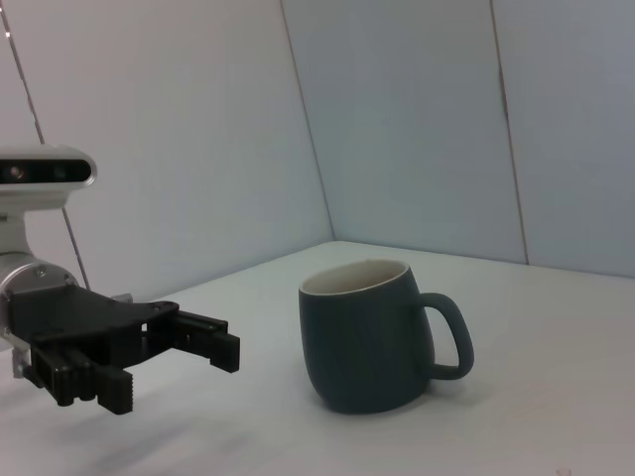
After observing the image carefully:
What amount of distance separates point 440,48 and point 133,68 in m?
0.428

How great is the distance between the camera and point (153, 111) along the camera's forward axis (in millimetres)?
866

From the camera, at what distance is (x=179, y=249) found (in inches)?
35.76

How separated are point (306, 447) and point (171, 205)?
572mm

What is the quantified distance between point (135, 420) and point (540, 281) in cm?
41.2

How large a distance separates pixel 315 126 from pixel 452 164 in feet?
1.017

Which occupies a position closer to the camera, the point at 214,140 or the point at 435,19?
the point at 435,19

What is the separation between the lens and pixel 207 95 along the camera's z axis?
0.905 metres

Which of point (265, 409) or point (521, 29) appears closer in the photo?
point (265, 409)

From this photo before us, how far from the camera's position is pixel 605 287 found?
57.0 cm

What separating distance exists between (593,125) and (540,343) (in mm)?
220

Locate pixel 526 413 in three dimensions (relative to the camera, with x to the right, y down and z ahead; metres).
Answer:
(0.129, 0.111, 0.386)

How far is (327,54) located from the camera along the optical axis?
0.881 metres

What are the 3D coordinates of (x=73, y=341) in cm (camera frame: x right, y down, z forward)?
(-14.7, 6.0, 35.6)

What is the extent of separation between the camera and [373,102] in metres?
0.827

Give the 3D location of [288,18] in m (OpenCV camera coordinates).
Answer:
(-0.056, -0.346, 0.944)

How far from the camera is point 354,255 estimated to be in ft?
2.986

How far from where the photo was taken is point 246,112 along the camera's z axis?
941 mm

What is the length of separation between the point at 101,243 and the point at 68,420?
37.2 cm

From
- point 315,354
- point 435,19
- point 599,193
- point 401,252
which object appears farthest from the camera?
point 401,252

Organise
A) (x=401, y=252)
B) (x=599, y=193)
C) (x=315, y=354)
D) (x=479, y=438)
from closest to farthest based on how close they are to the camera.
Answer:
(x=479, y=438)
(x=315, y=354)
(x=599, y=193)
(x=401, y=252)

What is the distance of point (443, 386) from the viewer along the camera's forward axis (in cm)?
44.4

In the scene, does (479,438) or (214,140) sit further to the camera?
(214,140)
